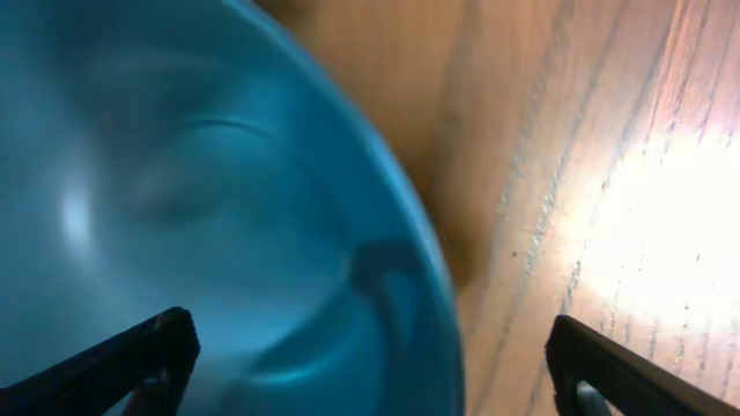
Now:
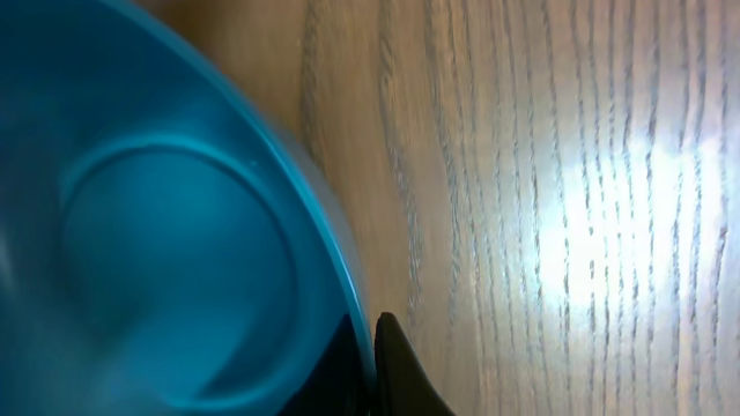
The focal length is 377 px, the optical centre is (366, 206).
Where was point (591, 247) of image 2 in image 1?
out of view
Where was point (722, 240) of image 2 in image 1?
out of view
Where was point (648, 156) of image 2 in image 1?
out of view
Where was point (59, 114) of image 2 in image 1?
out of view
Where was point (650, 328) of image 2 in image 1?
out of view
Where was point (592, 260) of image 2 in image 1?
out of view
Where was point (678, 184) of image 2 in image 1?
out of view
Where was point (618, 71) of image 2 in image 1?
out of view
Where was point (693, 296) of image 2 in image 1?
out of view
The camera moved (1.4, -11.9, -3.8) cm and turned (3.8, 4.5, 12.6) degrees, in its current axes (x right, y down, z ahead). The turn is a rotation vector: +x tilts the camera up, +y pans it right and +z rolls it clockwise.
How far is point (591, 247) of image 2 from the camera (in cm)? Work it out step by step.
In image 1: out of view, so can't triangulate
Depth by eye ≈ 12.6 cm
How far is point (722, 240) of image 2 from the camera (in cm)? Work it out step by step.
In image 1: out of view, so can't triangulate
Depth by eye ≈ 12.3 cm
